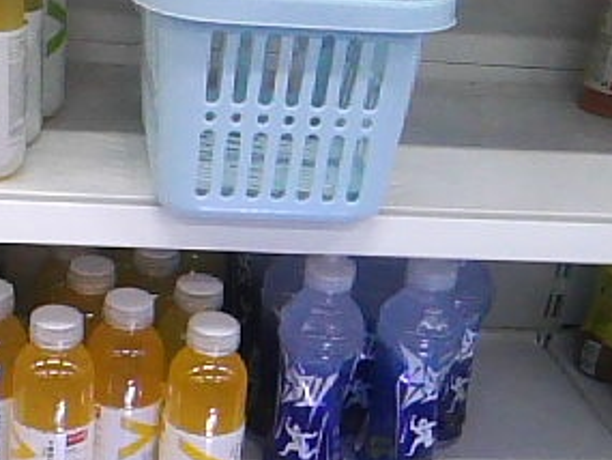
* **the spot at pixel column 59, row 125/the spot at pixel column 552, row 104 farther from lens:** the spot at pixel column 552, row 104
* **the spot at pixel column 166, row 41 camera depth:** 63 centimeters
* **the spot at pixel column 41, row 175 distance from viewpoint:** 72 centimeters
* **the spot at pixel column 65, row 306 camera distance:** 79 centimeters
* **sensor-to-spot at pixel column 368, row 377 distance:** 92 centimeters
